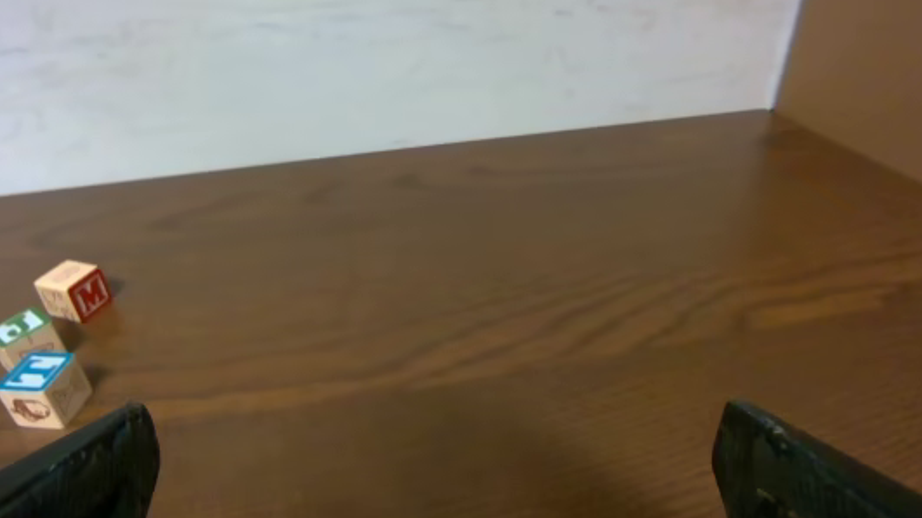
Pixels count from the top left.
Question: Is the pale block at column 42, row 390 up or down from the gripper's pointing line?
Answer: down

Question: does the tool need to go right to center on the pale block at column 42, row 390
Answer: no

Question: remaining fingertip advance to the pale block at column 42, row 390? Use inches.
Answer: 6.7in

